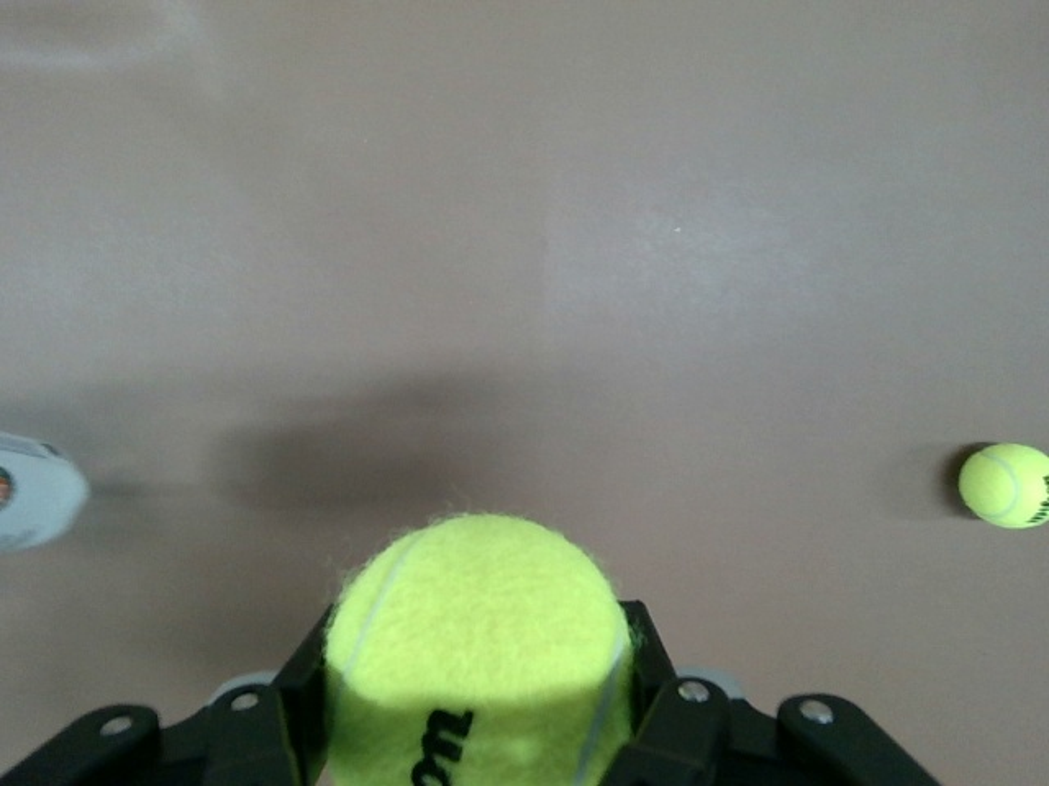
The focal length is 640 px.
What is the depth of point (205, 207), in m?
0.547
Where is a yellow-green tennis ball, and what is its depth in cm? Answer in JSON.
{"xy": [479, 650], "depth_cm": 12.0}
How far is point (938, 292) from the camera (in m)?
0.525
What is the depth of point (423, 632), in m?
0.122
